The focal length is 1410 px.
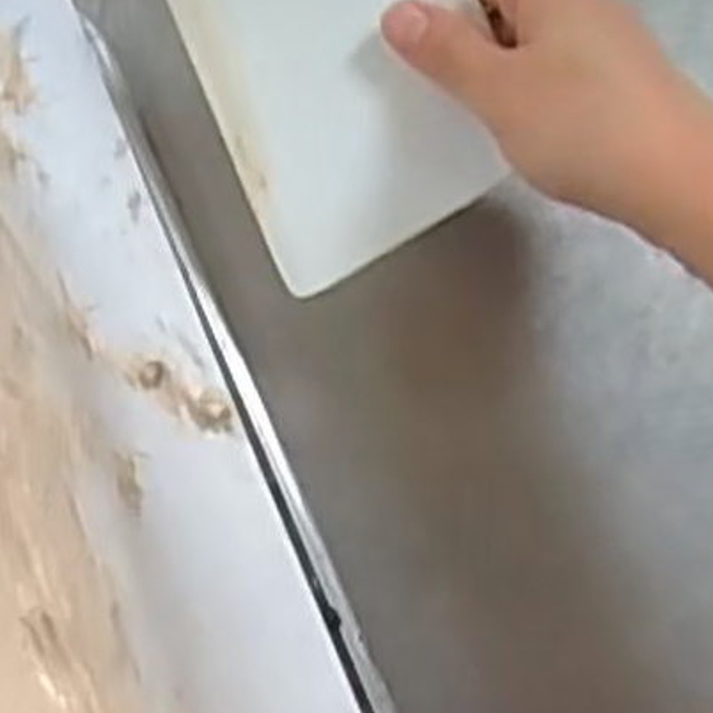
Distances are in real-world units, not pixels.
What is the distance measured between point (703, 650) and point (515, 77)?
21.0 centimetres

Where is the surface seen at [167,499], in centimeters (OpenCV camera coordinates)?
(-6.2, 4.6, 46.3)

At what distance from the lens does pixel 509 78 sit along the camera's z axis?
0.401 m

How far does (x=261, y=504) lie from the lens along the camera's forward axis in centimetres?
46.5

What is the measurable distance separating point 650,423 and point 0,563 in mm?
227

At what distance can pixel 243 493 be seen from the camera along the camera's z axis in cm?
46.5

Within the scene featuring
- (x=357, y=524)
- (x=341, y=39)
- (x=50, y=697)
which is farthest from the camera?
(x=357, y=524)

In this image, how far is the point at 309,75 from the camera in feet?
1.461

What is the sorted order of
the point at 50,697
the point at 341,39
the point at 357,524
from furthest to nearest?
1. the point at 357,524
2. the point at 341,39
3. the point at 50,697

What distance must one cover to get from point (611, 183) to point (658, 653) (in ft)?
0.592

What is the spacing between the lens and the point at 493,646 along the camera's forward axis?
0.487 meters

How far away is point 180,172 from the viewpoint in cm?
49.8

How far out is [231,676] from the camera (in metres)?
0.459

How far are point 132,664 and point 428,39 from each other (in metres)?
0.219

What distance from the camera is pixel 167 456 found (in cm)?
46.3

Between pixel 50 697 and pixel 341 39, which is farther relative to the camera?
pixel 341 39

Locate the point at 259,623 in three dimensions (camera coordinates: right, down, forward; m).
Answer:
(-0.031, 0.086, 0.461)

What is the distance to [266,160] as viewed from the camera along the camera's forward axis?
1.488ft

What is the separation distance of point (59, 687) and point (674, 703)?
21.2 centimetres

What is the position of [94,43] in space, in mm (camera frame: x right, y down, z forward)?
(-93, -112, 492)

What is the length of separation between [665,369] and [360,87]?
0.483ft

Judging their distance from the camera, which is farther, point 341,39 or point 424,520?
point 424,520

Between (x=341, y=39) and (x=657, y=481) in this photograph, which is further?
(x=657, y=481)
